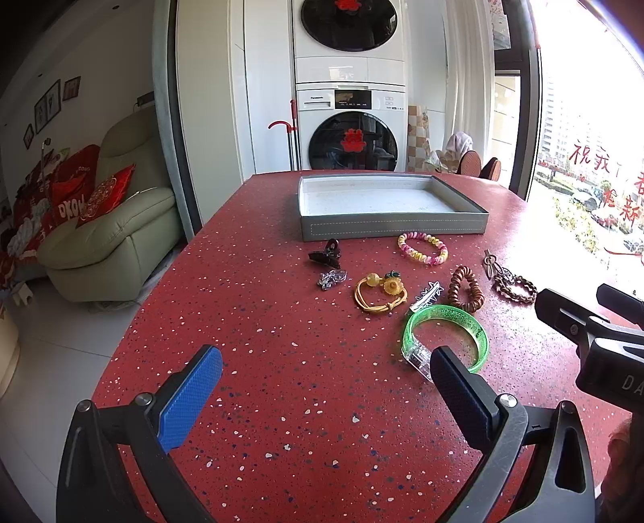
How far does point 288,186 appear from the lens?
536mm

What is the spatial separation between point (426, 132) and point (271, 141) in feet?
2.97

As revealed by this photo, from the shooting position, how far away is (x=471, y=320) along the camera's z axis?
7.33 inches

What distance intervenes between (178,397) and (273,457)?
0.09m

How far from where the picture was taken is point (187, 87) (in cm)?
72.1

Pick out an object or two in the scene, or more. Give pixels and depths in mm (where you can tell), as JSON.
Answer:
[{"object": "grey tray", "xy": [393, 227], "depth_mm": 318}, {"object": "brown coil tie", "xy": [466, 289]}, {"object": "silver clip", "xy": [332, 279], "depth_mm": 251}, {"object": "green bangle", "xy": [445, 336]}, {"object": "green sofa", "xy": [109, 229]}, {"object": "yellow hair tie", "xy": [380, 292]}]

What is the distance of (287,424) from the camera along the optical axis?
0.461 feet

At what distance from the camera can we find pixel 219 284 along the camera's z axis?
264mm

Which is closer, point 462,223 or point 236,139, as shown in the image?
point 462,223

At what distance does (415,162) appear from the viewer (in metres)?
1.31

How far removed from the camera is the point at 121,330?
0.86 m

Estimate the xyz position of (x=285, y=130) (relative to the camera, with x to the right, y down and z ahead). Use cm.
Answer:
(-21.3, -77.5, 115.8)

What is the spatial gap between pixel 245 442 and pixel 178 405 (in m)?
0.09

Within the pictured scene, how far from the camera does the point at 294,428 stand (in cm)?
13.8

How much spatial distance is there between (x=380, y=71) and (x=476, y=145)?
0.64 meters

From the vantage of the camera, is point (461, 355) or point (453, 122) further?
point (453, 122)

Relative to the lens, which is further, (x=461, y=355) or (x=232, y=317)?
(x=232, y=317)

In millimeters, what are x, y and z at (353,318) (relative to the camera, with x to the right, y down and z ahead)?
(25, 38, 215)
